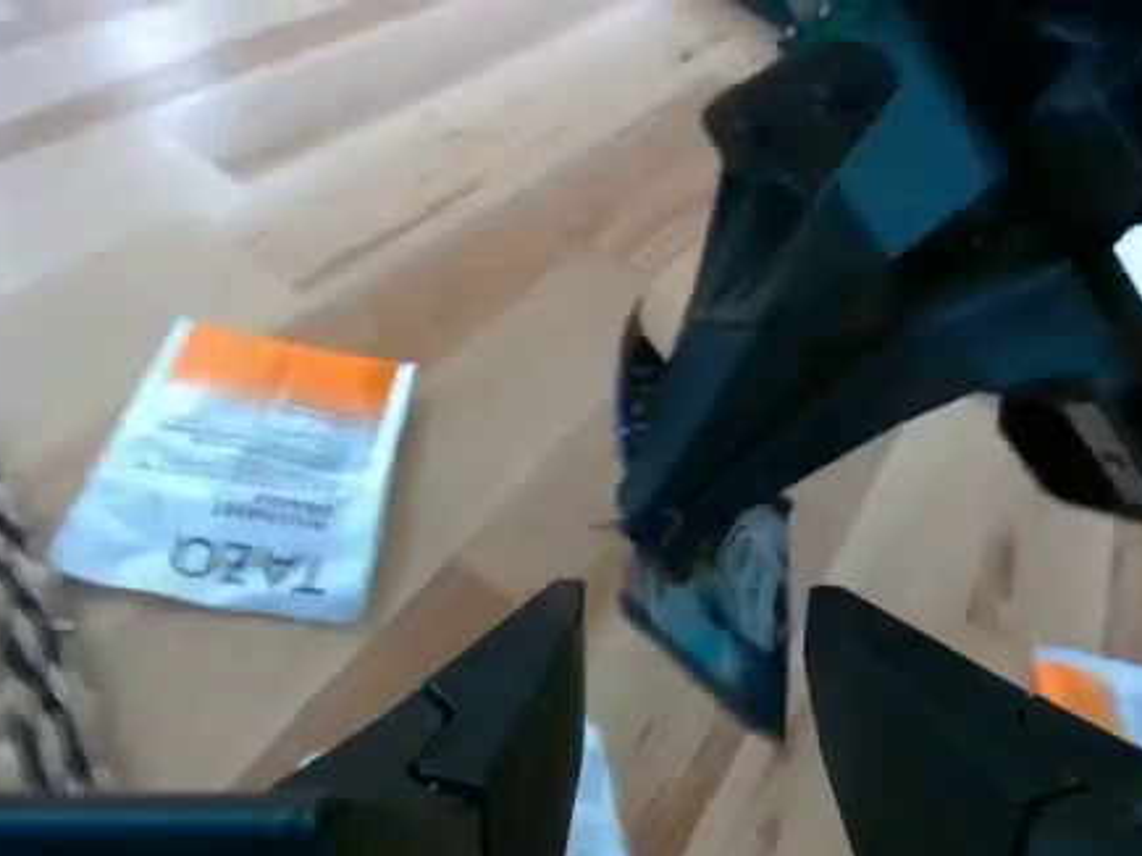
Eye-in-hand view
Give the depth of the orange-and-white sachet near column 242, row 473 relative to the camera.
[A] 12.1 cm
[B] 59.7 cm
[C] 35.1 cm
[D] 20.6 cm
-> [D] 20.6 cm
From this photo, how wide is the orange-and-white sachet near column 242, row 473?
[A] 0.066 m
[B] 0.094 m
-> [A] 0.066 m
